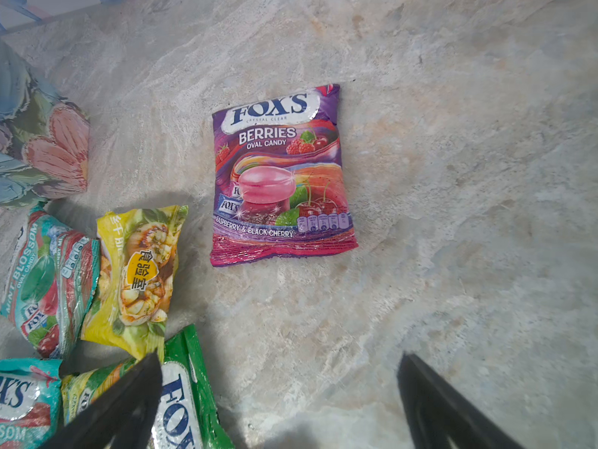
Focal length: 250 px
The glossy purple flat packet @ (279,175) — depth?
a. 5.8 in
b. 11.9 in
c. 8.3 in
c
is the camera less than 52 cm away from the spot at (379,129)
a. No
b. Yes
b
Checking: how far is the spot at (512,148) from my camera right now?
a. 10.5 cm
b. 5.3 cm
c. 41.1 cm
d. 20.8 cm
d
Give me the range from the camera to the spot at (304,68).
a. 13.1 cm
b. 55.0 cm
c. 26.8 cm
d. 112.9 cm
c
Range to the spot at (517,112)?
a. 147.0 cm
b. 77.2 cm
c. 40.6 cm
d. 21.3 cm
d
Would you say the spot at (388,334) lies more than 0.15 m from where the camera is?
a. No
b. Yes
b
